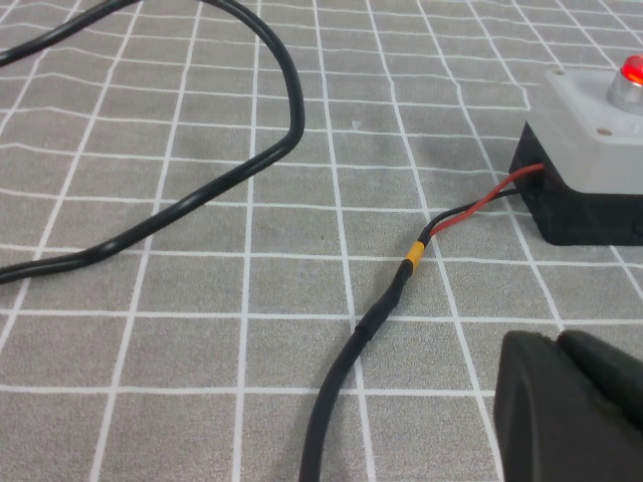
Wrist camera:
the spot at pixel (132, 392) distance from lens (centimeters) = 24
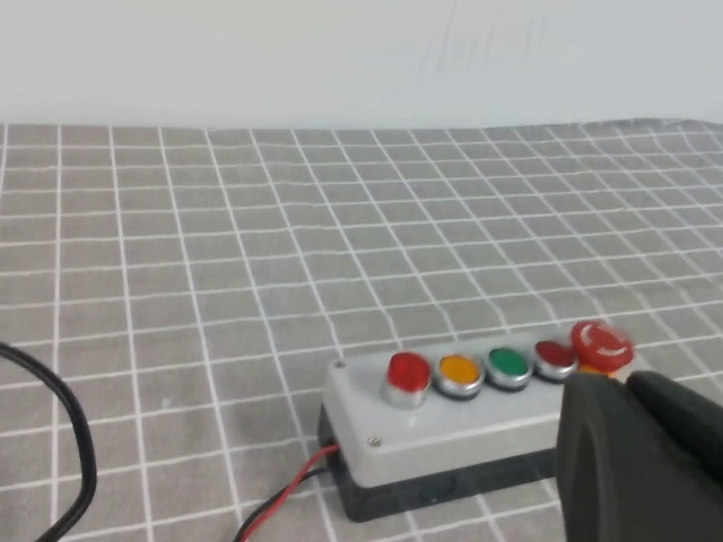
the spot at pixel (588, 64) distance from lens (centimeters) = 83
